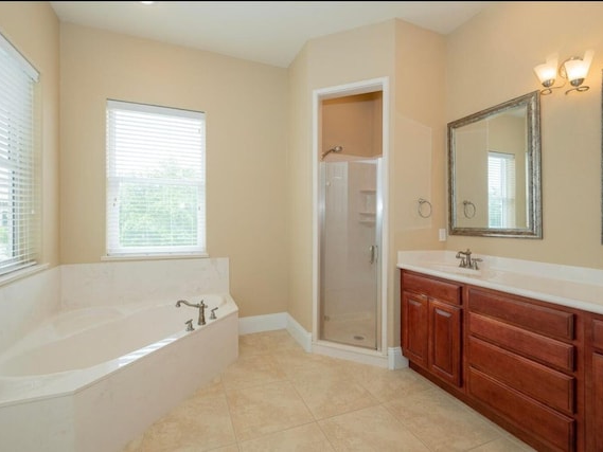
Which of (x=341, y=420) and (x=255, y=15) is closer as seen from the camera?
(x=255, y=15)

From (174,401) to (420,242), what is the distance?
2011mm

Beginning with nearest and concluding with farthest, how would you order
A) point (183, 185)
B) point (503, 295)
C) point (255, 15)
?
point (255, 15) < point (503, 295) < point (183, 185)

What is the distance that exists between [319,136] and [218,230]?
4.19 ft

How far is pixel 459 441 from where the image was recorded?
59.0 inches

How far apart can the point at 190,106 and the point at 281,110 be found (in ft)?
2.84

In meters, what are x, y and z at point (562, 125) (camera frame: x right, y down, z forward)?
(1.47, -0.57, 1.62)

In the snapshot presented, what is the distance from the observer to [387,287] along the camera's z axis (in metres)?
2.27

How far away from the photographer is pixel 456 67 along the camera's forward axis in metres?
2.15

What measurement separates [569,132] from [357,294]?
1783mm

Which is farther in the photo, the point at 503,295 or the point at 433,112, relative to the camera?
the point at 433,112

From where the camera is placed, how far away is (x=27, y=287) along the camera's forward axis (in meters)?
1.78

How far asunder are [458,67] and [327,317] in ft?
7.29

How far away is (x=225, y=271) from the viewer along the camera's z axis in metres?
2.87

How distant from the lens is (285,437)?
156cm

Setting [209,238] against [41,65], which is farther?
[209,238]

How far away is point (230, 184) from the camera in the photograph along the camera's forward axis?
287cm

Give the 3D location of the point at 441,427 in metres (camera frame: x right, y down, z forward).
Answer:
(0.77, 1.11, 1.61)

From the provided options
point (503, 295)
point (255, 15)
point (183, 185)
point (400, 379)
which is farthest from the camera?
point (183, 185)

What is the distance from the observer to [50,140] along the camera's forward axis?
1.90m

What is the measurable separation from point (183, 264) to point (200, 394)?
114cm

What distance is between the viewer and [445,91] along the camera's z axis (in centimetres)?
232

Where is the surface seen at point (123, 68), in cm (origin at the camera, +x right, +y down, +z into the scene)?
(-116, -104, 199)
